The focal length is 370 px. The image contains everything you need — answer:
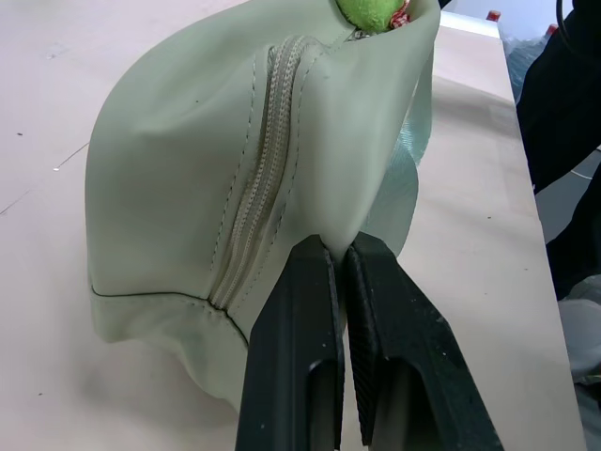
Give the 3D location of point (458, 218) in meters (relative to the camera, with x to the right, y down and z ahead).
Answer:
(0.127, -0.007, 0.298)

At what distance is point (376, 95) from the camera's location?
0.099 m

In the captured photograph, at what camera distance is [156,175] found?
10.3cm

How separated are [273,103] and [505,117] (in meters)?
0.429

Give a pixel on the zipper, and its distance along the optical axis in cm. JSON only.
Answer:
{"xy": [257, 178], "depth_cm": 10.1}

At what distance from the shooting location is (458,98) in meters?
0.452

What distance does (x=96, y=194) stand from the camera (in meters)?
0.108

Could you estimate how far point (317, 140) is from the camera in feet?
0.300

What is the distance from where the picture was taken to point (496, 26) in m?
0.729

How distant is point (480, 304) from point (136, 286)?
21.1 cm

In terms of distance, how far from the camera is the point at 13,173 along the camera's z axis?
11.17 inches

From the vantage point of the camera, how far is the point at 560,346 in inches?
8.91

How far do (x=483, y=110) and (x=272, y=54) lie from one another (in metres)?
0.420

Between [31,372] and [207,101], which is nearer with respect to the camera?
[207,101]

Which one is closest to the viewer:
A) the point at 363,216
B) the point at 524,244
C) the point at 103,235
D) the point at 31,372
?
the point at 363,216

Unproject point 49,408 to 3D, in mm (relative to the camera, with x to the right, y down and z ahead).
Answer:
(-121, 87, 176)

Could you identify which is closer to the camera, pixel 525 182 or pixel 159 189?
pixel 159 189

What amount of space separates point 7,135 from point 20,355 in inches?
8.51
